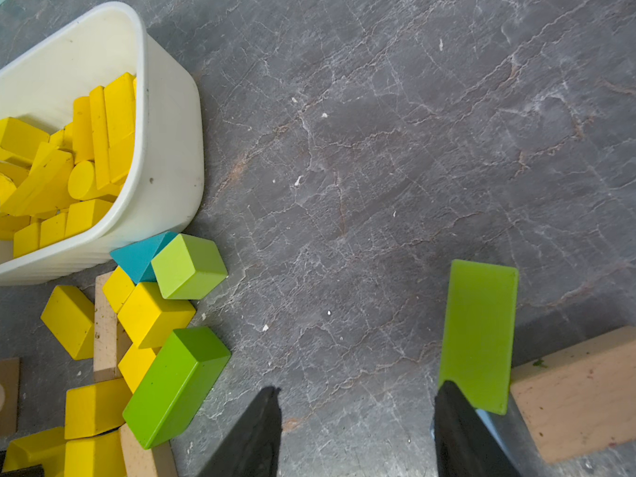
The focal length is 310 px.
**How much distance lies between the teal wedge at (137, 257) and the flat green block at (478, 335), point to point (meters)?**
0.224

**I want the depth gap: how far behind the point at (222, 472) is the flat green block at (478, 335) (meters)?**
0.067

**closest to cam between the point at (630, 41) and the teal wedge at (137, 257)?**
point at (630, 41)

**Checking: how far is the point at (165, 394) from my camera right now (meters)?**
0.207

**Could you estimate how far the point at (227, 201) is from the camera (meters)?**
0.249

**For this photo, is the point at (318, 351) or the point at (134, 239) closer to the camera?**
point at (318, 351)

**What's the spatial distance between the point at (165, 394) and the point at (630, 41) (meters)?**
0.325

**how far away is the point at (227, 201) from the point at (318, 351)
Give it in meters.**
0.125

